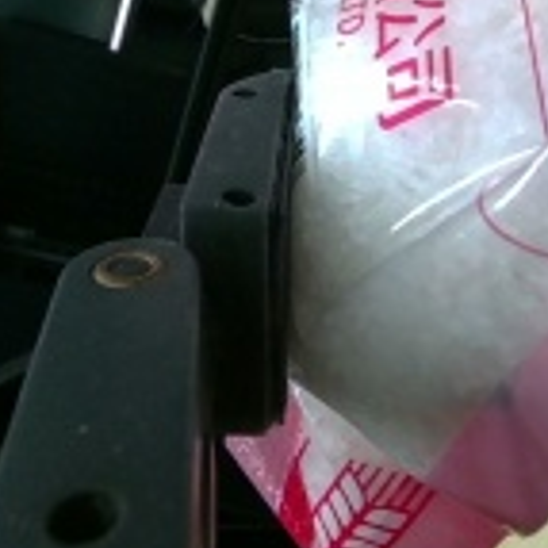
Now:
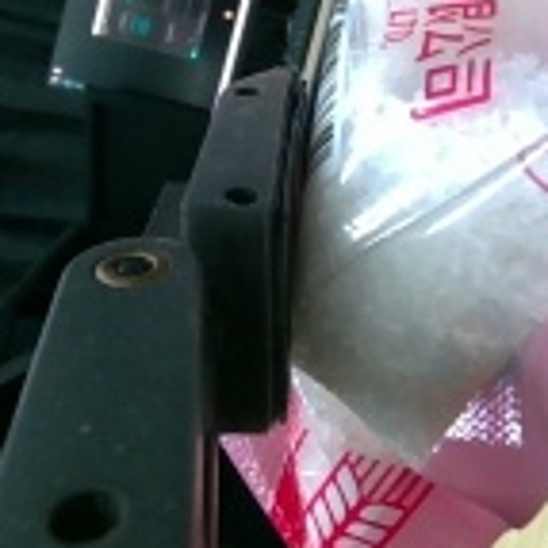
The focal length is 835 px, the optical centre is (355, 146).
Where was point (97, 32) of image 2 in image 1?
out of view
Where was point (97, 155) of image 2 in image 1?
out of view
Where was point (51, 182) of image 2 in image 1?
out of view
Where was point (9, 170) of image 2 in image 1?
out of view
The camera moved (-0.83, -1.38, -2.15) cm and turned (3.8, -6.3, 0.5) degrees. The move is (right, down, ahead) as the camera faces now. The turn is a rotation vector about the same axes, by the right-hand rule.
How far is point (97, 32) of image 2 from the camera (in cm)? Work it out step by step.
In image 1: out of view, so can't triangulate
Estimated depth ≈ 174.1 cm
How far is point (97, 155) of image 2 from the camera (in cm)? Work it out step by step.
In image 1: out of view, so can't triangulate
Estimated depth ≈ 188.2 cm
